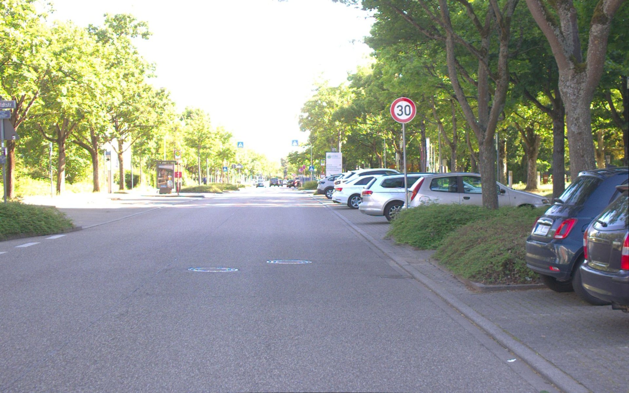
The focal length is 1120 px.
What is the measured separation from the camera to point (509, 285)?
1441cm

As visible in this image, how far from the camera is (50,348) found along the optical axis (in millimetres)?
9560

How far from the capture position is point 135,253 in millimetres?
21176

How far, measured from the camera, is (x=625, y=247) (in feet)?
32.1

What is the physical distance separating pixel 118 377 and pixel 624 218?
192 inches

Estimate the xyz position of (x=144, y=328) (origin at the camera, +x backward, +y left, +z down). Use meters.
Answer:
(-10.95, 1.64, 1.32)

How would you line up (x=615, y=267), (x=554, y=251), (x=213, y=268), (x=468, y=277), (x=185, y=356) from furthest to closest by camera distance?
(x=213, y=268), (x=468, y=277), (x=554, y=251), (x=615, y=267), (x=185, y=356)

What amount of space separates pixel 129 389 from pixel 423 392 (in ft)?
6.78

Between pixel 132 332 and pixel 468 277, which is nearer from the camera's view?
pixel 132 332

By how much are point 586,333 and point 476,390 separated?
2872 mm

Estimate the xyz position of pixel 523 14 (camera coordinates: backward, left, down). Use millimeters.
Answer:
(-26171, -4912, -4133)

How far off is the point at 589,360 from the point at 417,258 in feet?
35.6

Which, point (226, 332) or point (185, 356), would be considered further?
point (226, 332)

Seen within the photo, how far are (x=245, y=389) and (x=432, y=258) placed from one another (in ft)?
38.8

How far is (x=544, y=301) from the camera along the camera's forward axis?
519 inches

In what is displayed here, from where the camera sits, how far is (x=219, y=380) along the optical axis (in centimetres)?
828

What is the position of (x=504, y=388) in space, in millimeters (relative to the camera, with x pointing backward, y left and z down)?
(-8094, -1380, 1404)

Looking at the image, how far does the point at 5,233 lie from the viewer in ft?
87.0

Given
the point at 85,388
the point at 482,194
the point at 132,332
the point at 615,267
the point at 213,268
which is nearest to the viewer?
the point at 85,388

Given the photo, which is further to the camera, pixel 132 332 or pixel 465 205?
pixel 465 205

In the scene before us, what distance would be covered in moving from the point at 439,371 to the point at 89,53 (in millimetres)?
42010

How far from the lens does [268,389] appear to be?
26.0 ft

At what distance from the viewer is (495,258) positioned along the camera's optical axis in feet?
48.6
